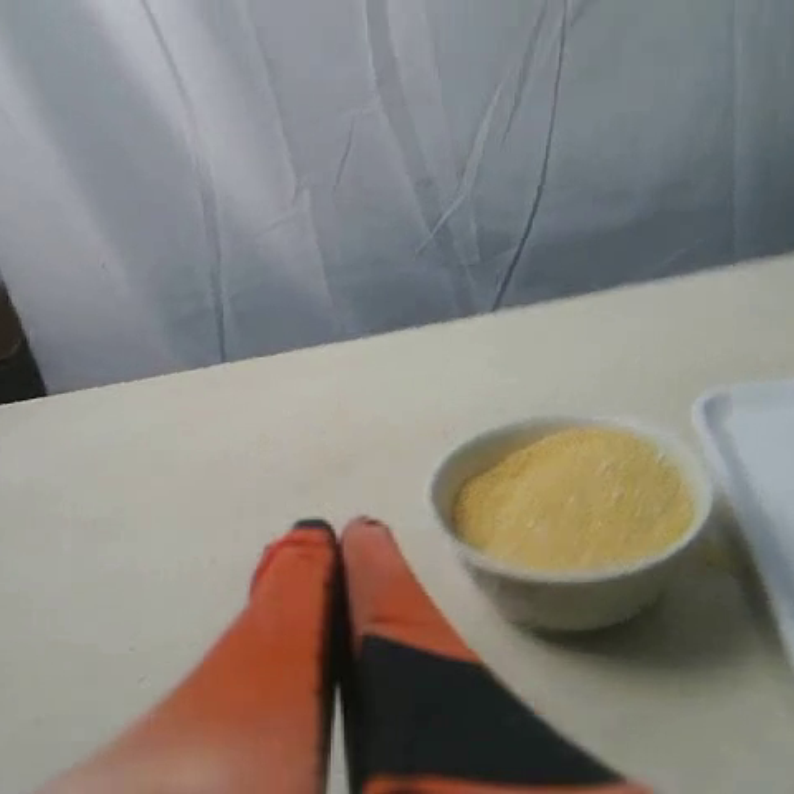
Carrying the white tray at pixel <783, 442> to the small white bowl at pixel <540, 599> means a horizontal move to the left in the frame.
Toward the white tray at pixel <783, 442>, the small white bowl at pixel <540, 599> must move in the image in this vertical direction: up.
